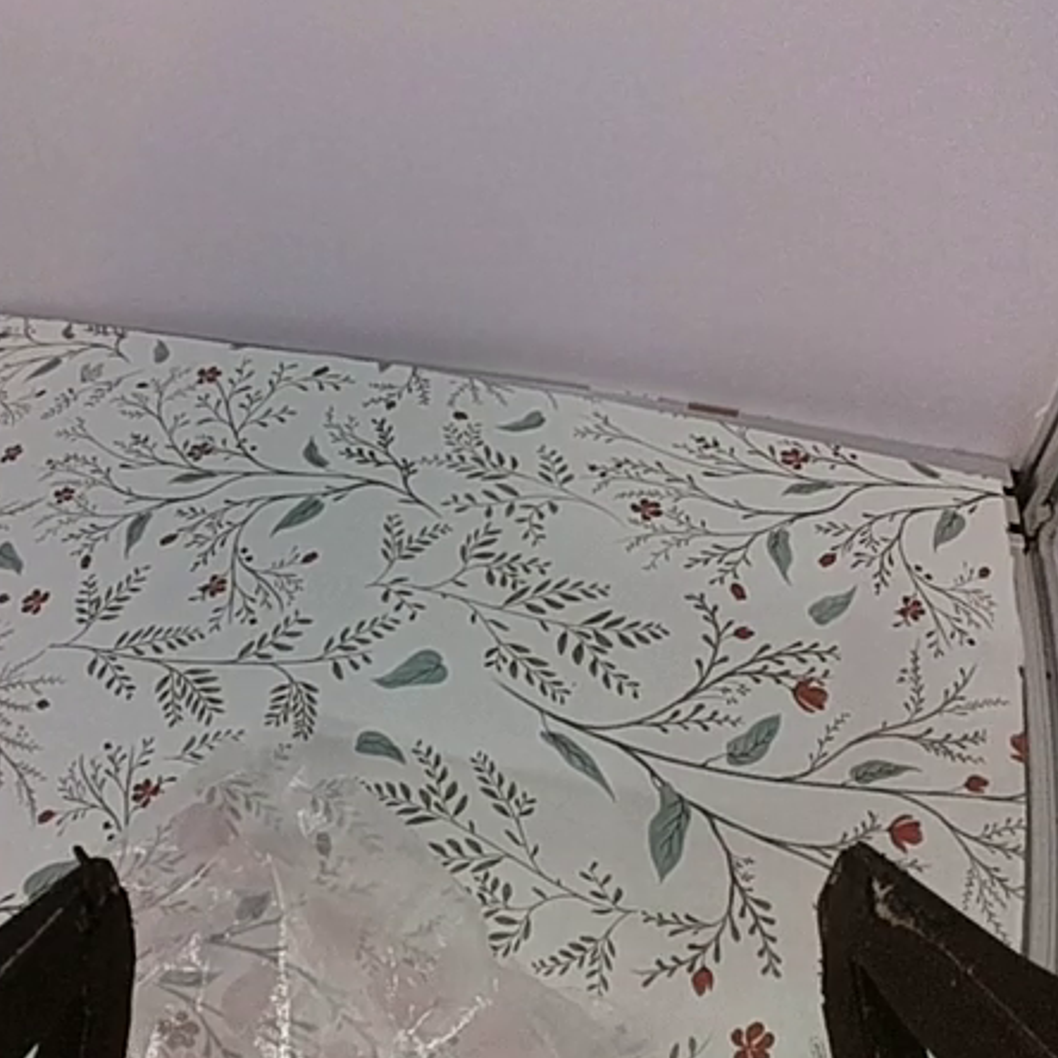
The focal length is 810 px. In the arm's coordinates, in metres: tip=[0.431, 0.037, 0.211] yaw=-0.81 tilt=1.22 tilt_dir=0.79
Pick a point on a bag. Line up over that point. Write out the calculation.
Bag: at (320, 928)
Where the gripper would land: (520, 1048)
Offset right in the image ≈ -0.074 m
Offset up in the image ≈ 0.047 m
Image right, in the arm's axes = (cos(yaw), sin(yaw)) = (cos(-0.81), sin(-0.81)) = (0.689, -0.724)
Image up, in the arm's axes = (-sin(yaw), cos(yaw)) = (0.724, 0.689)
Move = offset right * image right + offset up * image up = -0.074 * (0.689, -0.724) + 0.047 * (0.724, 0.689) = (-0.017, 0.086) m
Goal = tip + move = (0.431, 0.037) + (-0.017, 0.086) = (0.414, 0.123) m
Distance to move = sqrt((-0.017)^2 + 0.086^2) = 0.088 m
Lined up before moving (within 0.02 m)? 0.088 >= 0.02, so no
